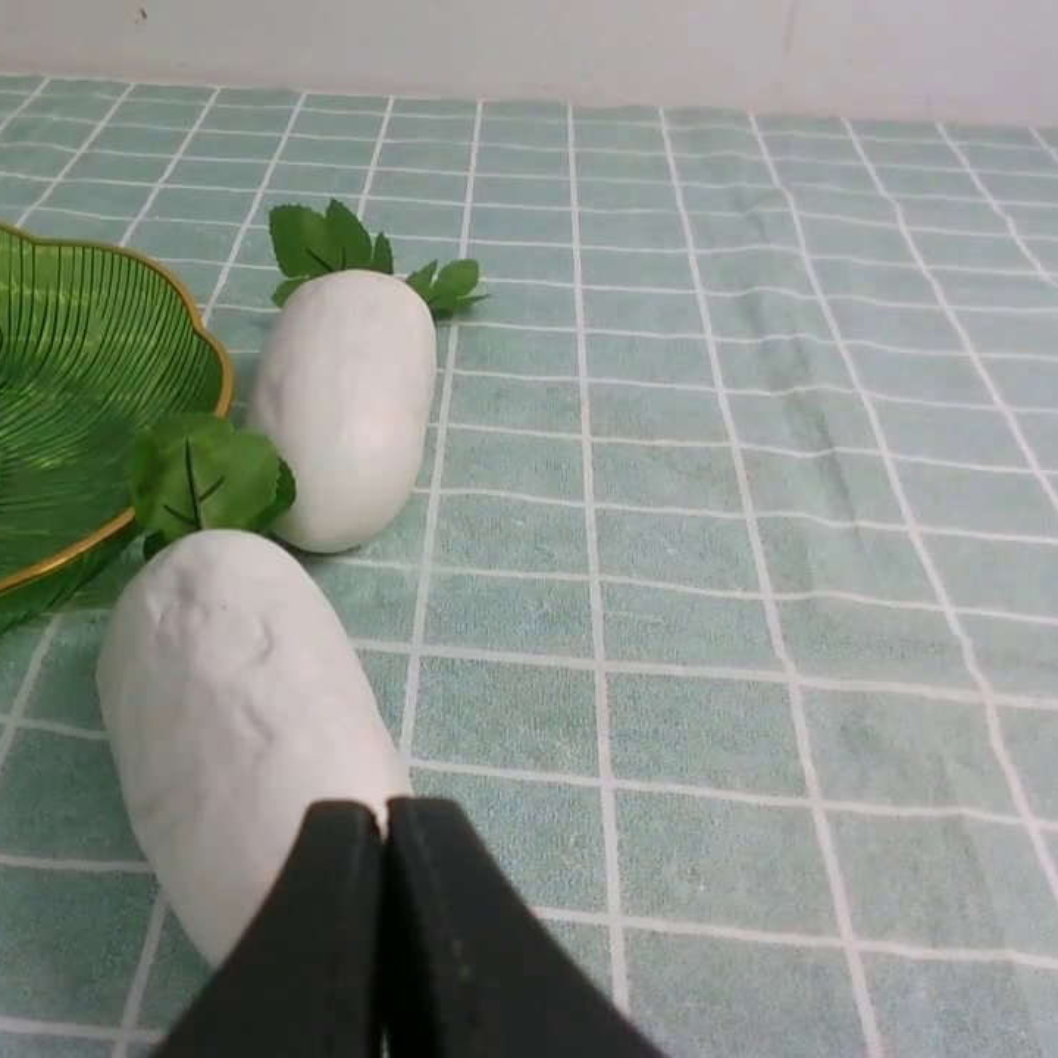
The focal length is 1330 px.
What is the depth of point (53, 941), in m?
0.276
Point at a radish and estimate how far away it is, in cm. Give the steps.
Position in the image: (347, 357)
Opposite edges: (260, 369), (432, 389)
Span in pixels = √((432 − 260)² + (389 − 369)²) = 173 px
Actual span ≈ 5.3 cm
Distance = focal length × actual span ÷ span in pixels = 1330 × 5.3 ÷ 173 = 40.7 cm
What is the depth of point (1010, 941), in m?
0.279
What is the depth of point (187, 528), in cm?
34.5
